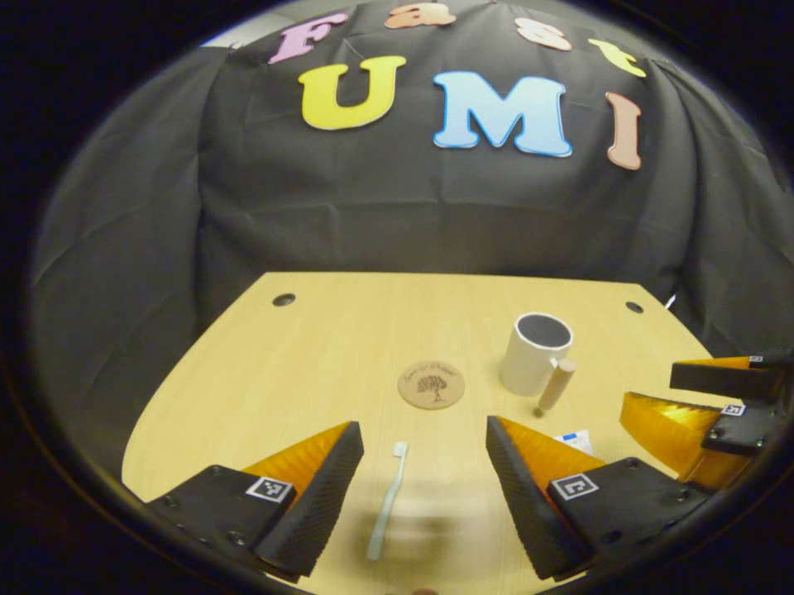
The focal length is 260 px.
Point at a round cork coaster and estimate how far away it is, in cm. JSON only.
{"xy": [429, 381], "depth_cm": 40.1}
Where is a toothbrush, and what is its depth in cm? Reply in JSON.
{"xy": [400, 445], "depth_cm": 29.7}
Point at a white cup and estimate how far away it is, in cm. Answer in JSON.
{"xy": [533, 366], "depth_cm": 34.0}
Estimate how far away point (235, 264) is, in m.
0.81
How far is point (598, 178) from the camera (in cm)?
61.2
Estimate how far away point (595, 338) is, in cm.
49.3
